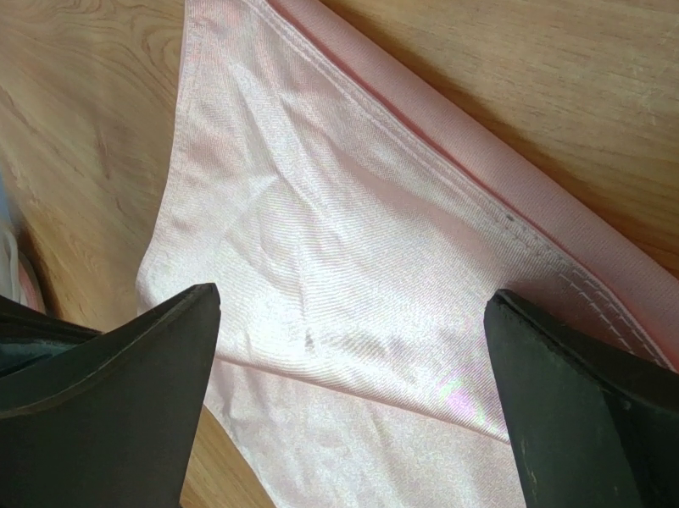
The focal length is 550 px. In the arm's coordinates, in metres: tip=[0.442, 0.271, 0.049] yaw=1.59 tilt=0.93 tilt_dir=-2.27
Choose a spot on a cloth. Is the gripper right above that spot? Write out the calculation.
Cloth: pixel (357, 212)
Going straight down, the gripper lands at: (420, 269)
Offset right in the picture ~ -0.027 m
Offset up in the picture ~ 0.013 m
Picture right, in the arm's axes = (cos(yaw), sin(yaw)) = (cos(1.59), sin(1.59)) = (-0.019, 1.000)
Picture up, in the arm's axes = (-sin(yaw), cos(yaw)) = (-1.000, -0.019)
Move = offset right * picture right + offset up * picture up = -0.027 * (-0.019, 1.000) + 0.013 * (-1.000, -0.019) = (-0.012, -0.027) m
Goal = tip + move = (0.442, 0.271) + (-0.012, -0.027) = (0.430, 0.244) m
Length of the move = sqrt((-0.012)**2 + (-0.027)**2) = 0.030 m
Lined up (within 0.02 m)? 0.030 >= 0.02, so no
